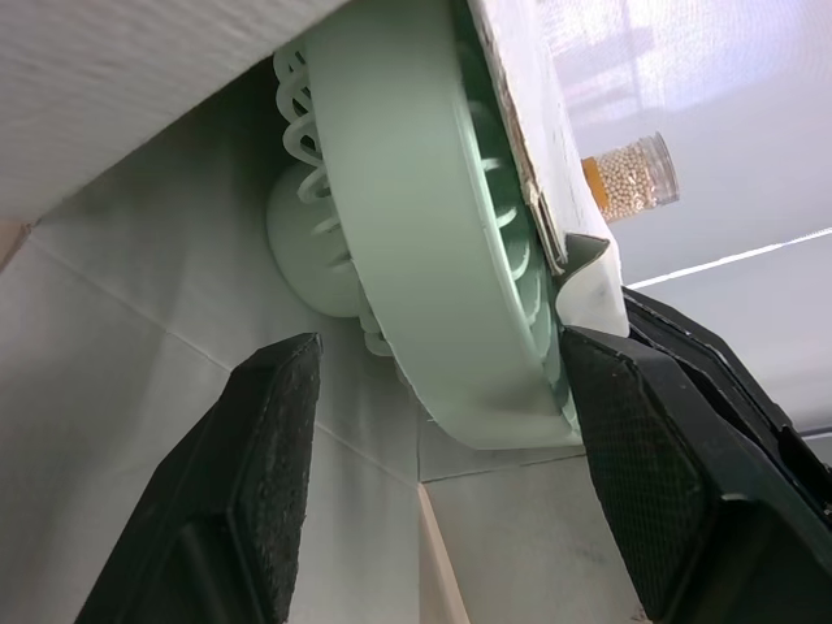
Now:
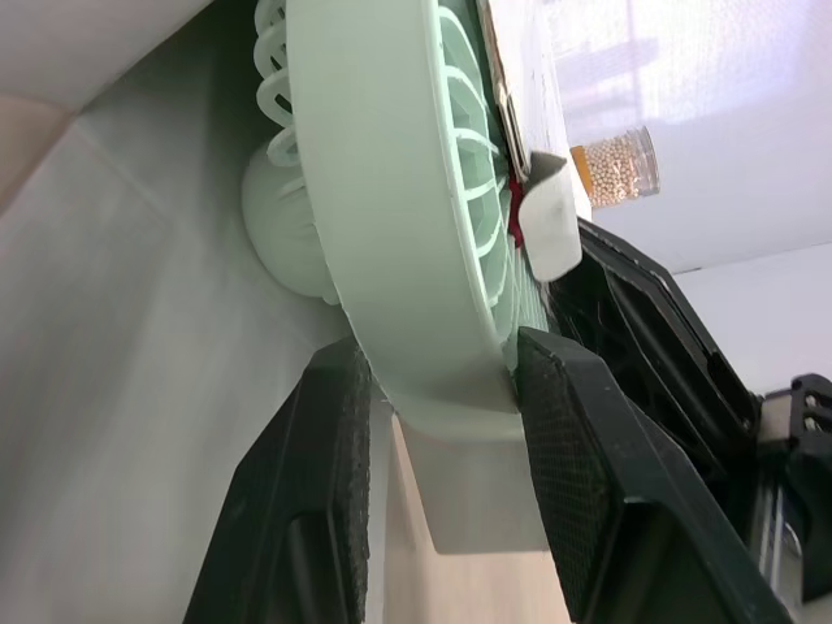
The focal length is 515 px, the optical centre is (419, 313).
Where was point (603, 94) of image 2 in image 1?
[602, 87]
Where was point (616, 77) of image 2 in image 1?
[614, 69]
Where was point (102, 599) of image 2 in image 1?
out of view
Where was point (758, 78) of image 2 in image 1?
[761, 60]
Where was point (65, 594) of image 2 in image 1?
out of view
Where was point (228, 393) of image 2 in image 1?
hidden
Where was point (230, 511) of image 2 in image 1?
on the gripper
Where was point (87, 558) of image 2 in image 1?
out of view
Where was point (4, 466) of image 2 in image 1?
out of view
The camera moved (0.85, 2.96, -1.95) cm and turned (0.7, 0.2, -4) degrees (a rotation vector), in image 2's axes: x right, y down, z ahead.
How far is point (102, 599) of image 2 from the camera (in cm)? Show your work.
In image 1: out of view, so can't triangulate
Estimated depth ≈ 8.2 cm
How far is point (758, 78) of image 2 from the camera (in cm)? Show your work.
In image 1: (761, 60)
Lens distortion: small
Without the rotation = (761, 60) rotated by (-0.7, -0.2, 4) degrees = (773, 92)
Parallax in x = 773 - 758 = 15 px
Pixels from centre = 773 - 419 = 354 px
Depth = (focal length × move right - pixels from centre × move ahead) / parallax = (515 × 0.85 - 354 × (-1.95)) / 15 = (437.75 - (-690.3)) / 15 = 1128.05 / 15 = 75.2 cm
